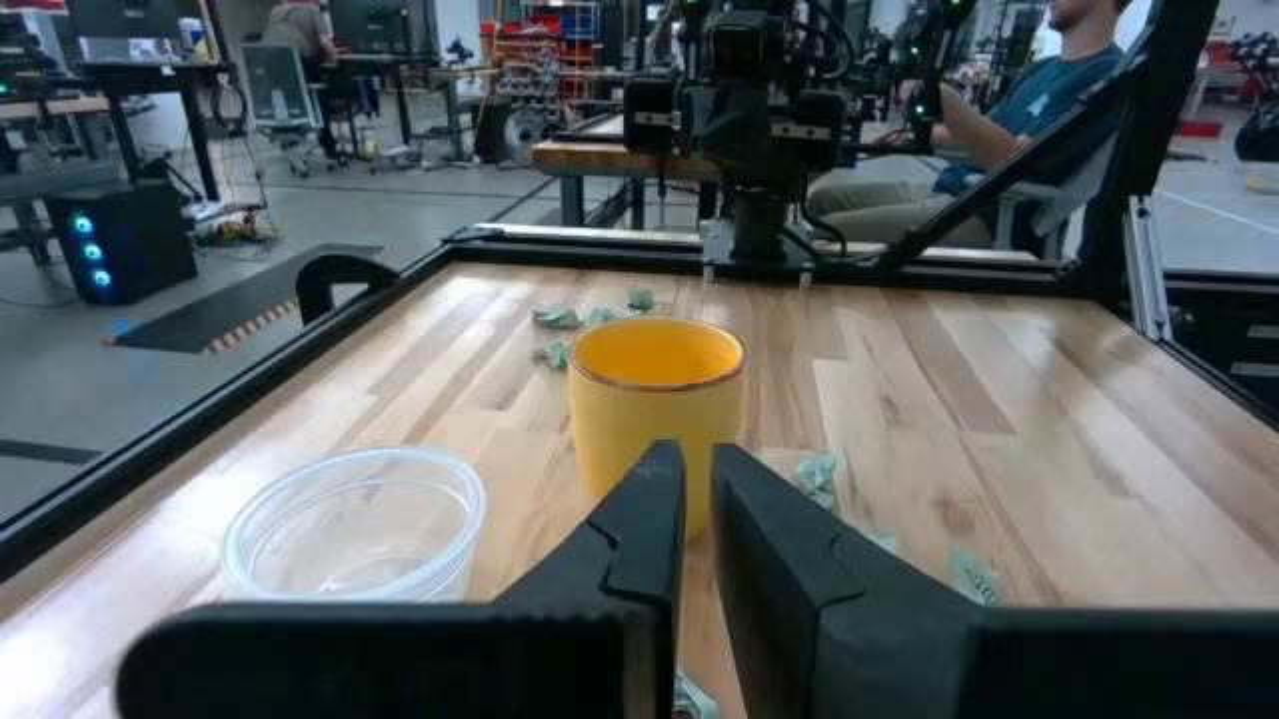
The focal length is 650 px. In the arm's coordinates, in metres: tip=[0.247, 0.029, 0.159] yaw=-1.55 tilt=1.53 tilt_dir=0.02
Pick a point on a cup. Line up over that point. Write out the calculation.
Cup: pixel (632, 402)
Going straight down, the gripper lands: below the image
Gap right in the image ≈ -0.017 m
Gap up in the image ≈ 0.157 m
Image right, in the arm's axes = (cos(yaw), sin(yaw)) = (cos(-1.55), sin(-1.55)) = (0.021, -1.000)
Image up, in the arm's axes = (-sin(yaw), cos(yaw)) = (1.000, 0.021)
Move = gap right × image right + gap up × image up = -0.017 × (0.021, -1.000) + 0.157 × (1.000, 0.021) = (0.157, 0.020) m
Target = tip + move = (0.247, 0.029) + (0.157, 0.020) = (0.404, 0.049) m
Distance to move = √(0.157² + 0.020²) = 0.158 m
Already lined up (within 0.02 m)? 0.158 ≥ 0.02, so no
